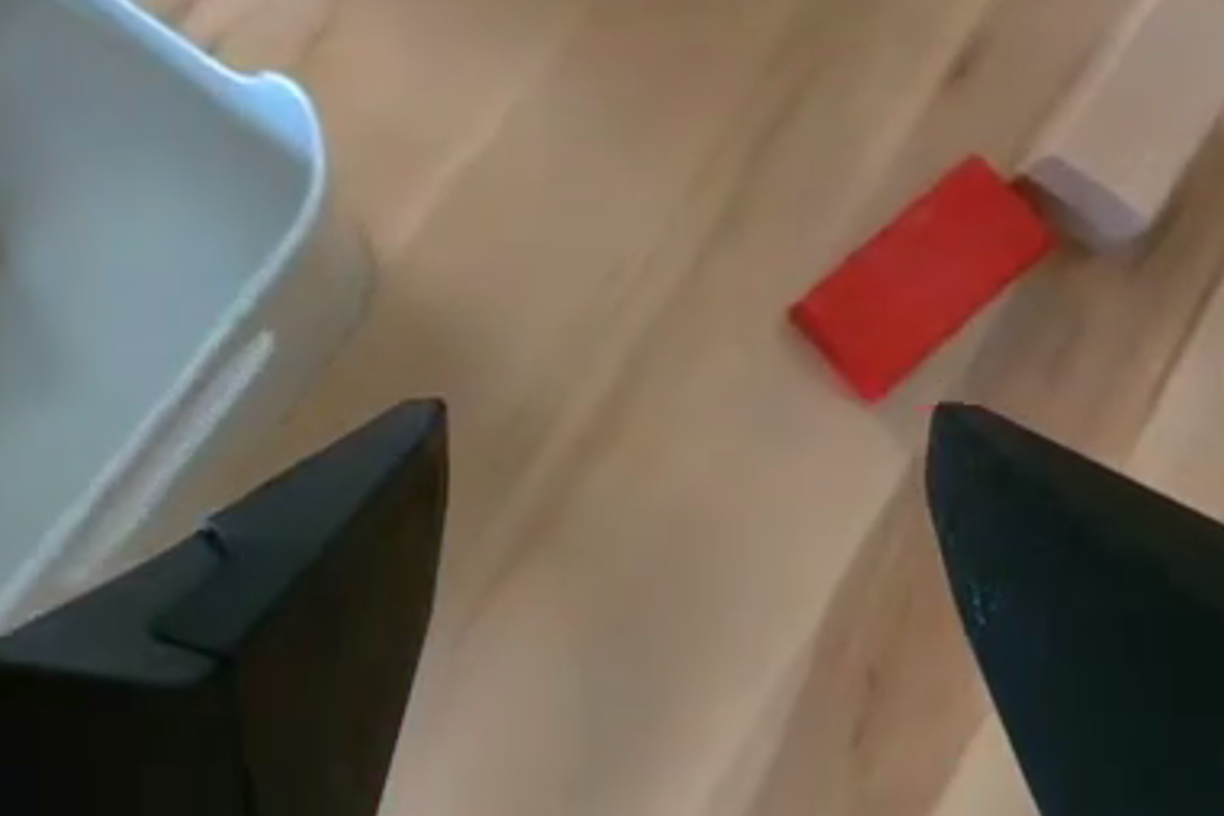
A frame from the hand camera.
<question>If the image were mirrored left to right before planning, on which side, right or left, would the plain wood block at (1145, 104) appear?</question>
<answer>left</answer>
<question>Turn the picture a quarter turn counterclockwise: would the flat red block at (923, 277) be above or below the plain wood block at (1145, 104)?</question>
<answer>below</answer>
<question>If the centre marker had to be moved to sit on the flat red block at (923, 277), should the marker go left or right?</question>
<answer>right</answer>
<question>Trimming the image from the top edge downward, which of the flat red block at (923, 277) or the plain wood block at (1145, 104) stays visible longer?</question>
<answer>the flat red block</answer>
